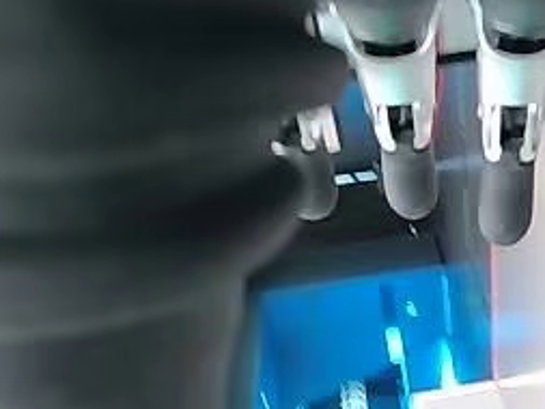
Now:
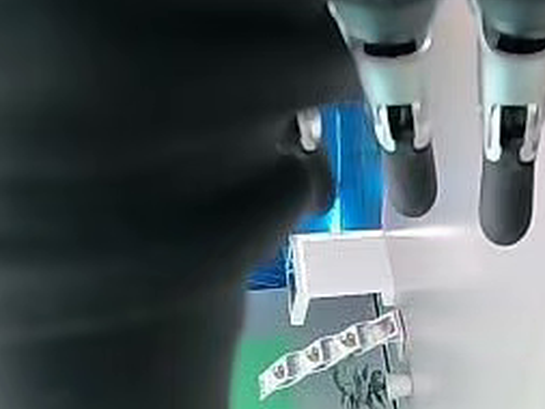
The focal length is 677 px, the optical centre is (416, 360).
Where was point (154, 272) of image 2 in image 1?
on the gripper
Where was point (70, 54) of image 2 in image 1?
on the gripper
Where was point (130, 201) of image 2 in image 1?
on the gripper
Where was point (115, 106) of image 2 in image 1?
on the gripper
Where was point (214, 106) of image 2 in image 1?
on the gripper
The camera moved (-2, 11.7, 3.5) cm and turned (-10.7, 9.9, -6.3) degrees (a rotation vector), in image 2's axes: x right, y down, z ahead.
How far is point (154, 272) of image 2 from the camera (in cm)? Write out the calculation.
Same point in image 1: it moves with the camera, so can't triangulate
Estimated depth ≈ 5.7 cm
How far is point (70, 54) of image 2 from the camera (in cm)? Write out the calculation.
Same point in image 1: it moves with the camera, so can't triangulate
Estimated depth ≈ 4.8 cm
